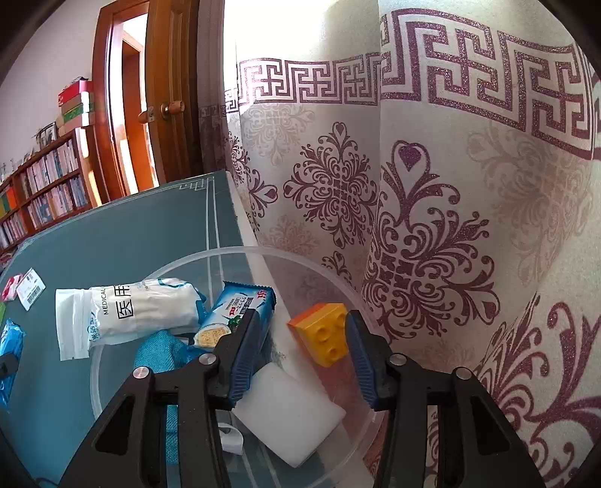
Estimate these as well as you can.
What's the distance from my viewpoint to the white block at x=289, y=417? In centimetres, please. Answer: 10.7 cm
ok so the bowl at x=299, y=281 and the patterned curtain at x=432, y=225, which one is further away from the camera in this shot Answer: the bowl
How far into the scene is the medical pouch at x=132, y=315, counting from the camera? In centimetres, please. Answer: 12.5 cm
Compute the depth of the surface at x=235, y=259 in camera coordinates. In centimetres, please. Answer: 22.5 cm
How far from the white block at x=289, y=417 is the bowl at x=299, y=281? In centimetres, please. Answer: 12.1 cm
